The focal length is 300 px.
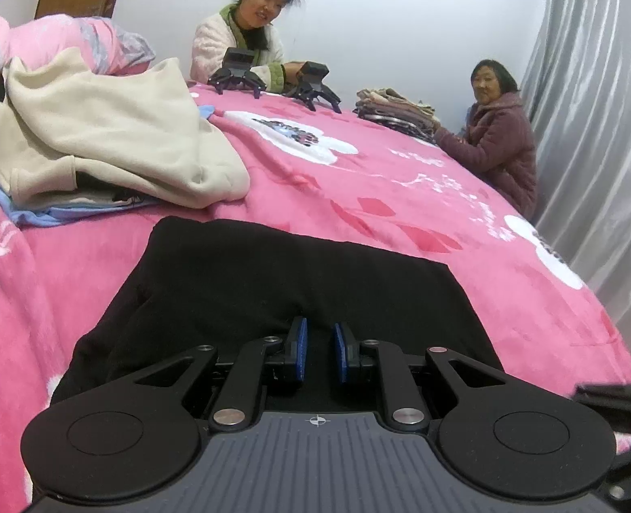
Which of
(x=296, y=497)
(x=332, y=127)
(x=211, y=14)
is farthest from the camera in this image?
(x=211, y=14)

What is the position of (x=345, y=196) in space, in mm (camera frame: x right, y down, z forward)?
(32, -65, 321)

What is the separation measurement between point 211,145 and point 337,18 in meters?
1.531

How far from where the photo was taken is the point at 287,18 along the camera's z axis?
4.095ft

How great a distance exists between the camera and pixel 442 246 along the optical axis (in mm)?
284

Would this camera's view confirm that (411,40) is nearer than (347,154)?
No

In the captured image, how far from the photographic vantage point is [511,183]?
40.71 inches

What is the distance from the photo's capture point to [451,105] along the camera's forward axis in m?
1.518

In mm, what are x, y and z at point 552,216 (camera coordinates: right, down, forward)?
(1125, -192, 1104)

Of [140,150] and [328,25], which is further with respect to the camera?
[328,25]

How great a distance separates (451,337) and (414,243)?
0.420 ft

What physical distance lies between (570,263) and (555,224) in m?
0.250

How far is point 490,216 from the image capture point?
421 mm

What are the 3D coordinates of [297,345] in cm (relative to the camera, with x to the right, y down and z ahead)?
(-0.6, 3.2, 10.6)

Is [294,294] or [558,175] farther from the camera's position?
[558,175]

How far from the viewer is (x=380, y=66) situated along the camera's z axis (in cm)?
141.5

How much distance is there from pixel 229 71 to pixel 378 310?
0.838m

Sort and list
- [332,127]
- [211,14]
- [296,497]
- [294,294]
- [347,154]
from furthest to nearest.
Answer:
[211,14]
[332,127]
[347,154]
[294,294]
[296,497]

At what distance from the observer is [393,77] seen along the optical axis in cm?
144.9

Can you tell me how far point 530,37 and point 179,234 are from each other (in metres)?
2.247

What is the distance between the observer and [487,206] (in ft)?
1.503

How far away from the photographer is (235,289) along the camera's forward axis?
139mm

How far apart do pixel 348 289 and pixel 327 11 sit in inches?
67.01
